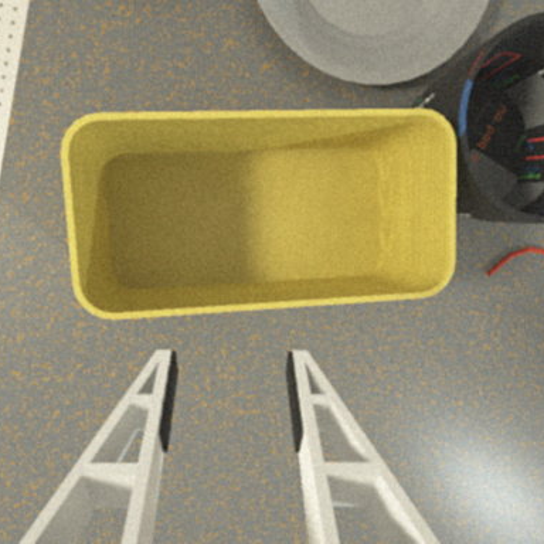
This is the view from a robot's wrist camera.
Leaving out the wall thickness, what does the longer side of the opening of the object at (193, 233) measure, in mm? 216 millimeters
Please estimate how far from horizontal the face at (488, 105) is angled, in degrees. 0°
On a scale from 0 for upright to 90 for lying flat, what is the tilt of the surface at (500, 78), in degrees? 10°
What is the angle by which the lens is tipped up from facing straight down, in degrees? 13°
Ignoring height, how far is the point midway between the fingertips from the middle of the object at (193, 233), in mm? 61 millimeters
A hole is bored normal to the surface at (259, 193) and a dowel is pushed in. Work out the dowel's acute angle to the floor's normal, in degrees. 0°
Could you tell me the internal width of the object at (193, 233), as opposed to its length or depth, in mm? 104 millimeters
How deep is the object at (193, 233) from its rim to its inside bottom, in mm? 94 millimeters
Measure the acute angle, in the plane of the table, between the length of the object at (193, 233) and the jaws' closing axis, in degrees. 3°
